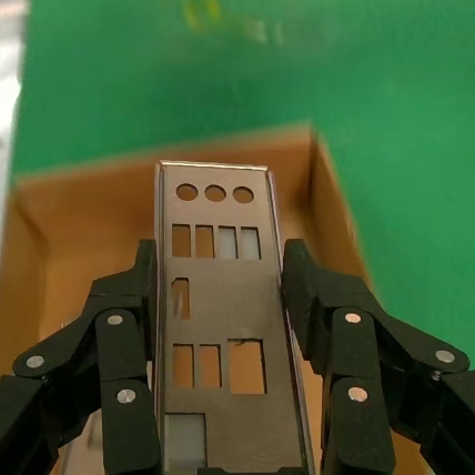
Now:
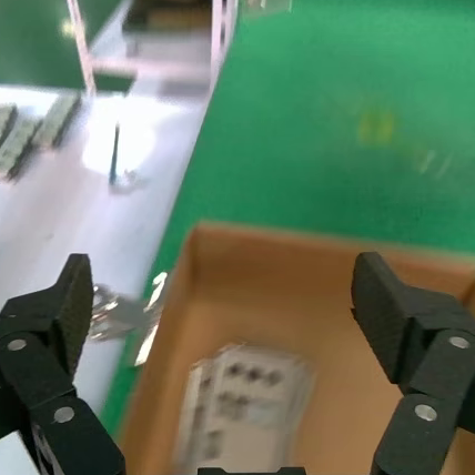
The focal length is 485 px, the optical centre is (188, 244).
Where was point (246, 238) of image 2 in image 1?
[75, 179]
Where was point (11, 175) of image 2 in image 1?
out of view
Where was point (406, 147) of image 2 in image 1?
[239, 20]
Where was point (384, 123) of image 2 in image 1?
[212, 1]
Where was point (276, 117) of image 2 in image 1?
[98, 29]
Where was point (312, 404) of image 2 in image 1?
hidden
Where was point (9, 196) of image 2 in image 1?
out of view
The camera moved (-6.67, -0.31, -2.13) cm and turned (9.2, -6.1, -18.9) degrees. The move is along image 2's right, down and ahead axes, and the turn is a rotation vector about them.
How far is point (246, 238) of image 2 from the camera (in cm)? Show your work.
Same point in image 1: (75, 179)
Lens distortion: small
With the camera's turn undone = (75, 179) rotated by (-9.2, 6.1, 18.9) degrees = (142, 233)
Parallax in x = 142 − 246 = -104 px
Pixels from centre = 142 − 188 = -46 px
Depth = (focal length × move right − pixels from centre × move ahead) / parallax = (485 × (-6.67) − (-46) × (-2.13)) / (-104) = (-3234.95 − 97.98) / (-104) = -3332.93 / (-104) = 32.0 cm
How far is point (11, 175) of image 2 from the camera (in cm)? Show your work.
Same point in image 1: out of view, so can't triangulate
Depth by eye ≈ 60.6 cm
